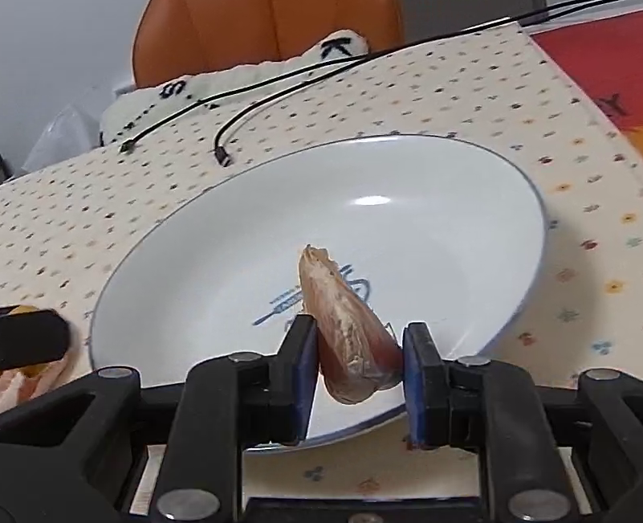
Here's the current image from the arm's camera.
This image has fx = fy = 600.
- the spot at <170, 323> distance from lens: 29.0 centimetres
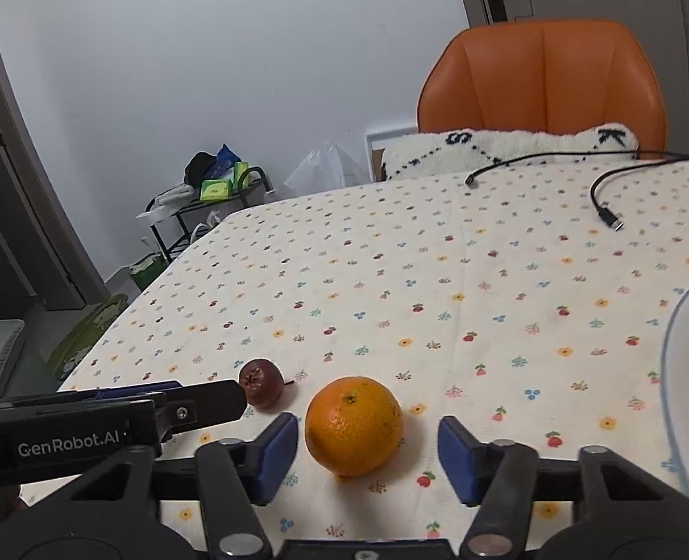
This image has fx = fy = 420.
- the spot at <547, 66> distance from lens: 66.8 centimetres
